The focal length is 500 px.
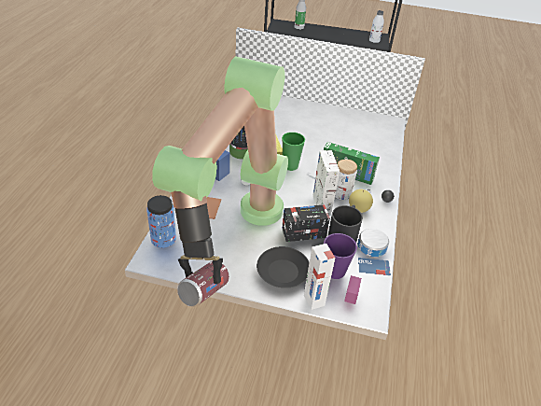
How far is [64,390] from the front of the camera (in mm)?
1903

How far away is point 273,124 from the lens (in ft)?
4.01

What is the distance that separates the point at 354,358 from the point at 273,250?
0.94m

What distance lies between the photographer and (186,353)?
2.05 metres

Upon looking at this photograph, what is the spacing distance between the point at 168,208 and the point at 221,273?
0.817 ft

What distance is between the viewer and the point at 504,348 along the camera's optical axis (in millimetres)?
2162

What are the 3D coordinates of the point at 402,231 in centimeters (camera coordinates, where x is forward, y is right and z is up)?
(266.1, 69.7, -15.3)

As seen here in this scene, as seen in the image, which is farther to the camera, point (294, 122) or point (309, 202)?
point (294, 122)

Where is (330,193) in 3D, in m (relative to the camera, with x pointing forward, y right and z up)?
(1.461, 0.175, 0.027)

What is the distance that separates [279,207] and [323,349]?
882 millimetres

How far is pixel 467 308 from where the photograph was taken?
90.96 inches

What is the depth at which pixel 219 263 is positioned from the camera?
1122 millimetres

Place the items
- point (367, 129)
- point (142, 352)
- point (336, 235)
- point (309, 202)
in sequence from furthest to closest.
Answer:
point (142, 352), point (367, 129), point (309, 202), point (336, 235)

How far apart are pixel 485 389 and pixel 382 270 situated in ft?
3.33

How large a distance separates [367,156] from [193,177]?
736 millimetres

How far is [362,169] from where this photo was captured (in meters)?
1.62

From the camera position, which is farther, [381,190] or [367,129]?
[367,129]

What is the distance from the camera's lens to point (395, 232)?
4.872 ft

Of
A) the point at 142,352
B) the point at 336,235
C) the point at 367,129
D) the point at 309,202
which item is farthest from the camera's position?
the point at 142,352

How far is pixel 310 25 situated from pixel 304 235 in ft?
4.90

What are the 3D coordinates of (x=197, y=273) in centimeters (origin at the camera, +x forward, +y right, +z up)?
(113.7, -16.5, -15.8)

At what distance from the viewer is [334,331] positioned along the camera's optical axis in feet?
7.13

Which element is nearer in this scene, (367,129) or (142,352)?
(367,129)
